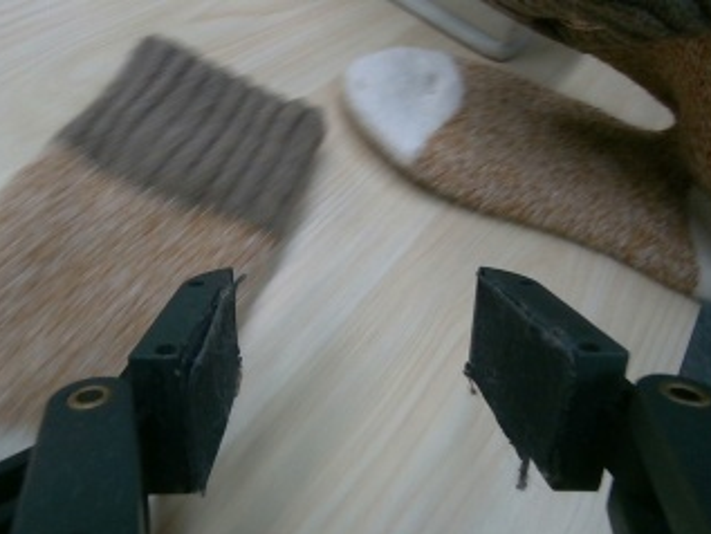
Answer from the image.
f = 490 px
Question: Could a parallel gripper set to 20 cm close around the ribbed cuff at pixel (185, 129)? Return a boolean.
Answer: True

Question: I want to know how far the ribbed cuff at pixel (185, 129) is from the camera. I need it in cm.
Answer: Depth: 17.2 cm.

